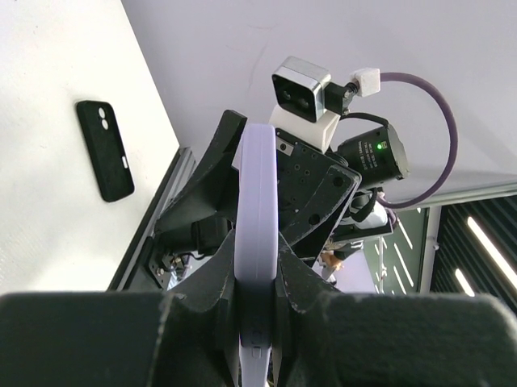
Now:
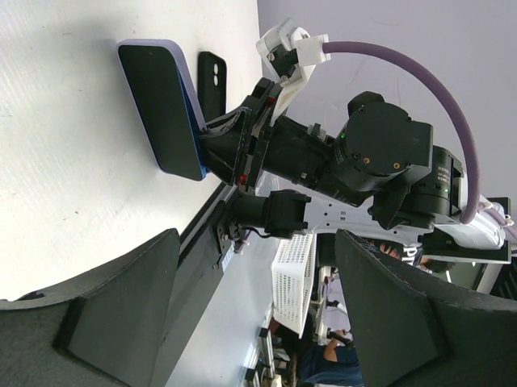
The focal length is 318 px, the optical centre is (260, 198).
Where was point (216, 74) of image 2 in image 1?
[103, 118]
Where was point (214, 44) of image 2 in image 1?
[92, 89]
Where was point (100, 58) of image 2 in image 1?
out of view
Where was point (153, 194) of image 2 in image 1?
[62, 260]
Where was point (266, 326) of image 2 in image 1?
hidden
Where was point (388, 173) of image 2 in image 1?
moved
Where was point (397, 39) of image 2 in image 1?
[278, 40]
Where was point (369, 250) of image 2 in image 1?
on the gripper
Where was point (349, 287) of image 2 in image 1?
on the gripper
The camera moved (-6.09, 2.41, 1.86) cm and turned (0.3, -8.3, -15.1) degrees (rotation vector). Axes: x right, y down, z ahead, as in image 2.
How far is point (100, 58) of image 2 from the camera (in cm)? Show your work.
Match in image 1: out of view, so can't triangulate
Depth ≈ 28.3 cm
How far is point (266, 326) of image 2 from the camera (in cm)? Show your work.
Match in image 1: hidden, so can't triangulate
Depth ≈ 96.6 cm
